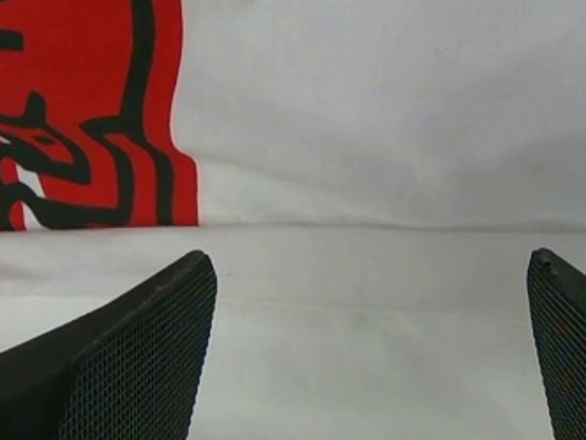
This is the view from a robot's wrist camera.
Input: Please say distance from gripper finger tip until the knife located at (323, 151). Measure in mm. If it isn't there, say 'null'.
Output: null
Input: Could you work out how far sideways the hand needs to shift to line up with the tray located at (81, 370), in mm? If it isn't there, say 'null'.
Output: null
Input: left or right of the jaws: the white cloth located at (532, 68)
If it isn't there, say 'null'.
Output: Right!
